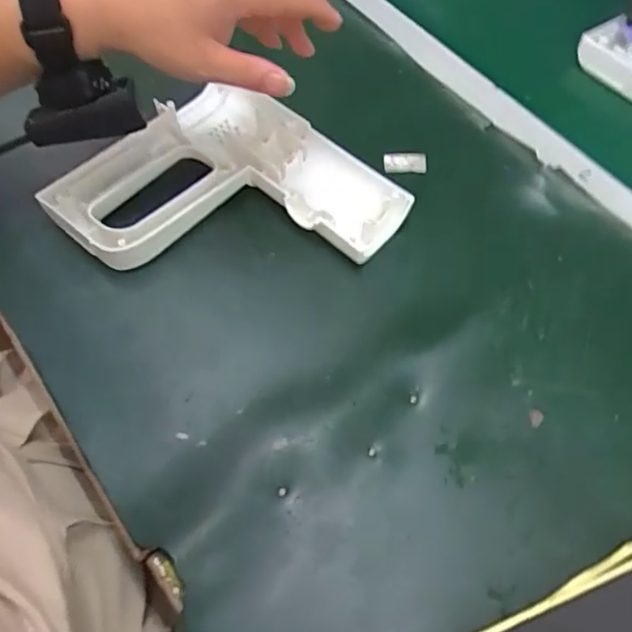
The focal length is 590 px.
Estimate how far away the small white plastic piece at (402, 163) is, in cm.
47.5
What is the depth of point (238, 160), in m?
0.415
